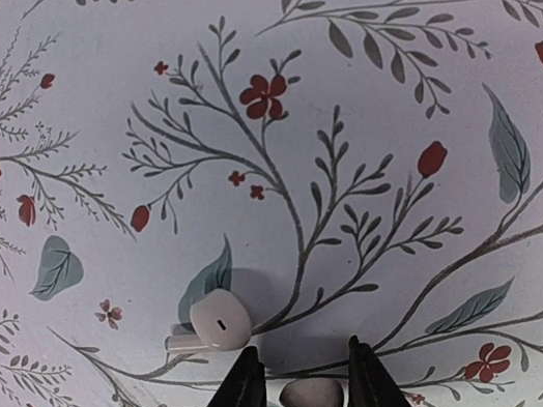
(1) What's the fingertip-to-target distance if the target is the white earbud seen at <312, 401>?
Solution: 1.4 centimetres.
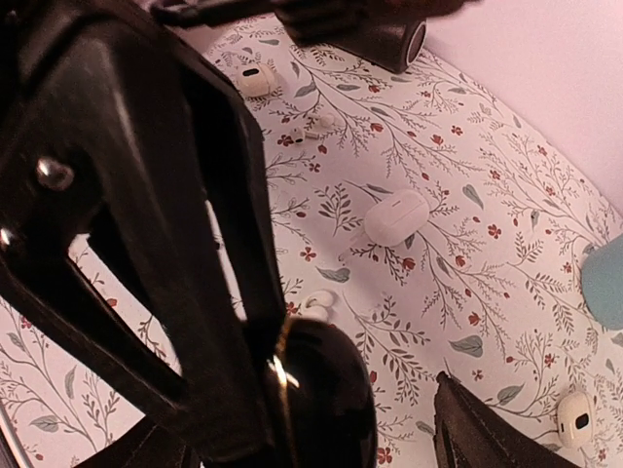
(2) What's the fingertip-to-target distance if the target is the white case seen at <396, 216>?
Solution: 20.4 centimetres.
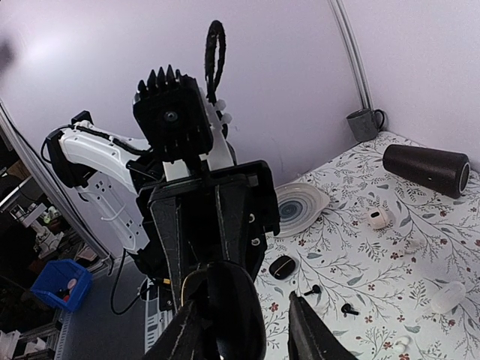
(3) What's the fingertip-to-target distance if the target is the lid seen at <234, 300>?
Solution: 1.0 centimetres.
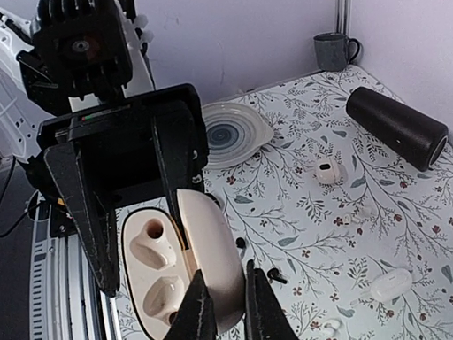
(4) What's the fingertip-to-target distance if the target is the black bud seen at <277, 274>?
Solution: 35.3 centimetres.
